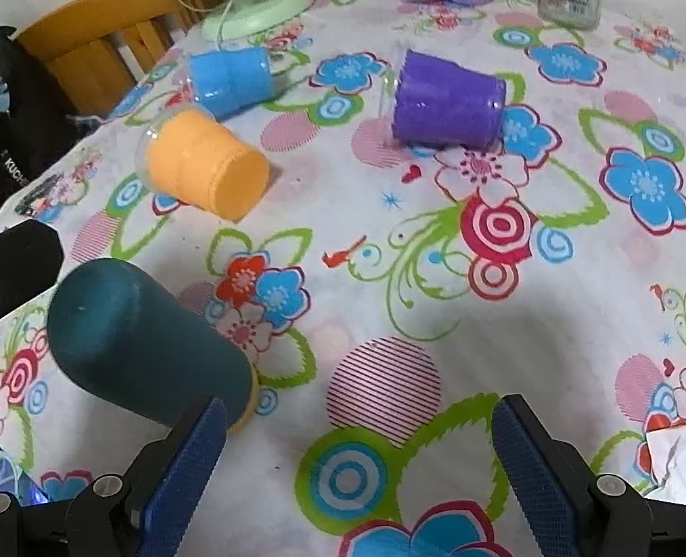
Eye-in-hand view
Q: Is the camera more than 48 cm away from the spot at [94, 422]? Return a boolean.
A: False
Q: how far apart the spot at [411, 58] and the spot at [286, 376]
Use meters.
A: roughly 0.214 m
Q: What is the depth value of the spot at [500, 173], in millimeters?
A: Maybe 268 mm.
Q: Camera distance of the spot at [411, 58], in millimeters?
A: Depth: 245 mm.
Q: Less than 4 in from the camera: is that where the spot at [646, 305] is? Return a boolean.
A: False
